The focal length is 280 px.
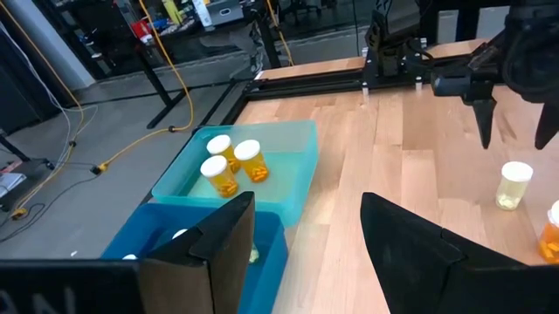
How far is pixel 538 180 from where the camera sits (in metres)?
0.363

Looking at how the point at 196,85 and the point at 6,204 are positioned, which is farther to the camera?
the point at 196,85

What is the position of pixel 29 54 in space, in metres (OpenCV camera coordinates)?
(-3.489, -1.456, 3.861)

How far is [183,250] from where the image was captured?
6.4 centimetres

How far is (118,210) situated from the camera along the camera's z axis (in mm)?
2041

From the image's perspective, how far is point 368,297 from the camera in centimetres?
32.1

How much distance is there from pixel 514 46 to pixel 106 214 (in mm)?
2400

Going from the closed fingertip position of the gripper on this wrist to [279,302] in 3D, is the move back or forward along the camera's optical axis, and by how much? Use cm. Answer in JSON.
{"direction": "forward", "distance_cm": 23.8}

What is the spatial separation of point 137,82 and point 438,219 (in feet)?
15.528

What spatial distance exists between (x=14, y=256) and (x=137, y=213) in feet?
7.761

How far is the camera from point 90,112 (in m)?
3.846

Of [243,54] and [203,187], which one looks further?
[243,54]

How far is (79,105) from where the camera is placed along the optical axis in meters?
4.234

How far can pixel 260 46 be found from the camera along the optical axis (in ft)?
9.008

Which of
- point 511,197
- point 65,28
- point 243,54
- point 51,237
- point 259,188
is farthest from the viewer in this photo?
point 65,28

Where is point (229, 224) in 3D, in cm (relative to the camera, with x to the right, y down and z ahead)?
(-1.5, 1.8, 8.0)

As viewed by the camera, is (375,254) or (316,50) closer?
(375,254)

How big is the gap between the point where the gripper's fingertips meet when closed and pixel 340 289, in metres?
0.271

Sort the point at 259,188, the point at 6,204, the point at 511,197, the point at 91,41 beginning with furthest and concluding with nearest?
the point at 6,204 > the point at 91,41 > the point at 259,188 > the point at 511,197

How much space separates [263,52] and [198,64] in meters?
1.559

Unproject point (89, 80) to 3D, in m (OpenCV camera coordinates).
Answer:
(-3.330, -1.372, 4.834)

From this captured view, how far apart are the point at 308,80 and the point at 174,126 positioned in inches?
92.05

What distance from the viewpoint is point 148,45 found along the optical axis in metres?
2.260

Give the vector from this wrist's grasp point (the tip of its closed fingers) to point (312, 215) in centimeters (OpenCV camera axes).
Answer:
(3.5, 6.5, 31.8)

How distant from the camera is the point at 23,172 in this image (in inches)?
107.60

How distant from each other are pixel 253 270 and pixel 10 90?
5.000 metres

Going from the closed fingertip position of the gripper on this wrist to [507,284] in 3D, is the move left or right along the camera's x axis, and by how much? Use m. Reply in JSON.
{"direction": "right", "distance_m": 0.027}
